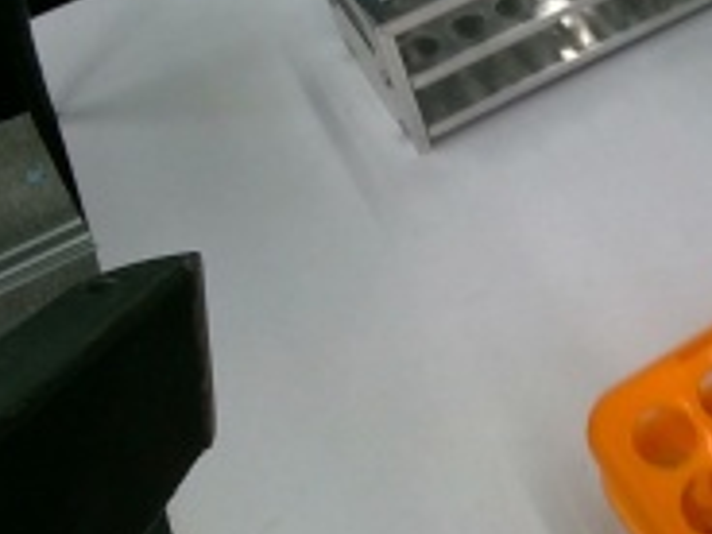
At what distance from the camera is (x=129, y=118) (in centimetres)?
45.5

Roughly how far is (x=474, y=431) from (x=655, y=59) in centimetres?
19.9

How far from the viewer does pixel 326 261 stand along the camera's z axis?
0.359m

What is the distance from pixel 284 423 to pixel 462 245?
0.097 m

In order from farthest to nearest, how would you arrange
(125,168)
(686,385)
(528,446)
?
1. (125,168)
2. (528,446)
3. (686,385)

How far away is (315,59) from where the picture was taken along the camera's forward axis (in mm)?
443

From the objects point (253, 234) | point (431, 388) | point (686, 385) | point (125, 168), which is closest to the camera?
point (686, 385)

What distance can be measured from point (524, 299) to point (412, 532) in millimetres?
94

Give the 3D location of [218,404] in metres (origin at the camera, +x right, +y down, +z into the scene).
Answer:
(-0.049, 0.051, 0.334)

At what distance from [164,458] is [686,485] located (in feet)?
0.541

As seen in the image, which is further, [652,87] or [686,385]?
[652,87]

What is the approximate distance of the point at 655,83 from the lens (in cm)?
36.3

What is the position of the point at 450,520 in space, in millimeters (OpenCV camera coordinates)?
(32, 82, 277)

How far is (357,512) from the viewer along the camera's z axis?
0.951 feet

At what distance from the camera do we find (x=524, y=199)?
0.346 m

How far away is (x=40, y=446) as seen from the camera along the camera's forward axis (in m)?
0.071

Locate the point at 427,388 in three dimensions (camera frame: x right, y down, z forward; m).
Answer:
(0.027, 0.044, 0.309)

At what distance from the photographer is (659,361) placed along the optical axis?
0.764 ft

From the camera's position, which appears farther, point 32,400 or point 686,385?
point 686,385

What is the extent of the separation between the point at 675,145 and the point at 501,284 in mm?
99

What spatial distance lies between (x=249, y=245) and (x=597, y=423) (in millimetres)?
194

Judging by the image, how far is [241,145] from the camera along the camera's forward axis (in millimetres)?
419

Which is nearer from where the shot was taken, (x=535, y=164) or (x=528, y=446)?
(x=528, y=446)
